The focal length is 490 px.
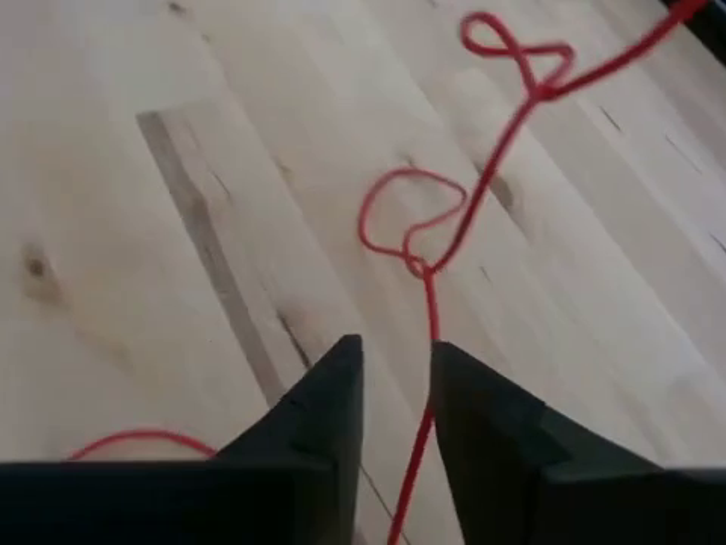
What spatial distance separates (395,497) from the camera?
0.517 ft

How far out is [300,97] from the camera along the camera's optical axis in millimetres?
224

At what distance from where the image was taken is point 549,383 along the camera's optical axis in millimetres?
189

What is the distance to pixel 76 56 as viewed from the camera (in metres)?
0.204

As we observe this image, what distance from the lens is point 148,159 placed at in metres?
0.191

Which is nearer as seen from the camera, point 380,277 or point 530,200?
point 380,277

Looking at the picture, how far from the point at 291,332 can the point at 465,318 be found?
68 mm

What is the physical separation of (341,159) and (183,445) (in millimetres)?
129

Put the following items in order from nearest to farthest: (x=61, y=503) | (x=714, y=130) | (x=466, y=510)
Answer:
(x=61, y=503) → (x=466, y=510) → (x=714, y=130)

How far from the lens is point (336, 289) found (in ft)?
0.608

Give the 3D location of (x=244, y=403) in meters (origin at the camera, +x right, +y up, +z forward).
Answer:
(-0.039, -0.043, 0.159)

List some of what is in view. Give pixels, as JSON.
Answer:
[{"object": "thin red cord", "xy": [430, 249]}]

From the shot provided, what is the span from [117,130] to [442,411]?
0.171 metres

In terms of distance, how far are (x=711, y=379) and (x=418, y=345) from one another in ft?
0.431

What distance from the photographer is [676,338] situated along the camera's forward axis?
0.215 metres

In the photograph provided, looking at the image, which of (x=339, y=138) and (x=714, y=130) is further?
(x=714, y=130)

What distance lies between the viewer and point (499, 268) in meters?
0.208

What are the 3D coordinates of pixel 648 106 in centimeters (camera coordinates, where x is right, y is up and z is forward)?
(16.5, 9.6, 28.6)
